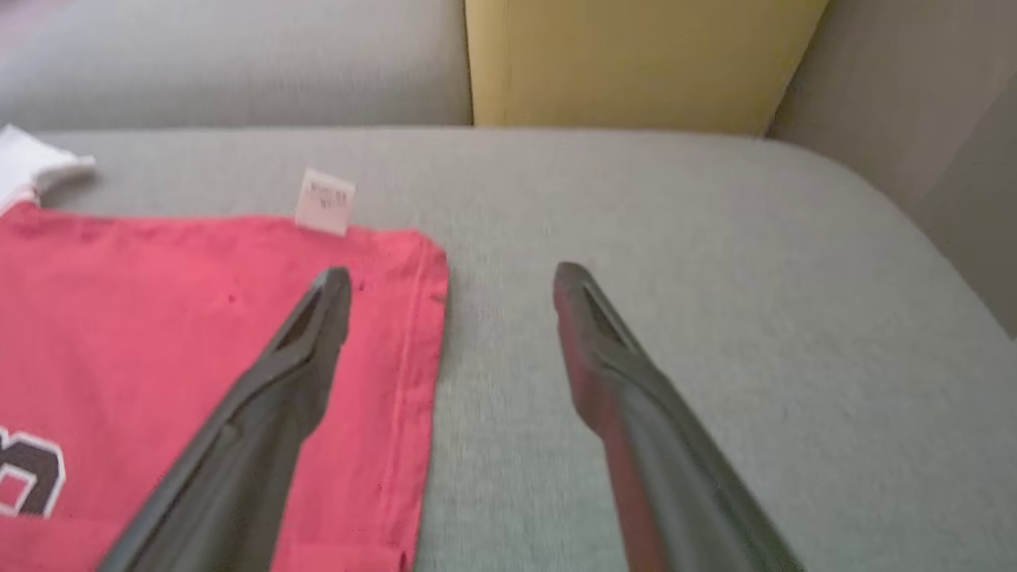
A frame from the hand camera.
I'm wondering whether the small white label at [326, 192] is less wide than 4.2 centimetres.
yep
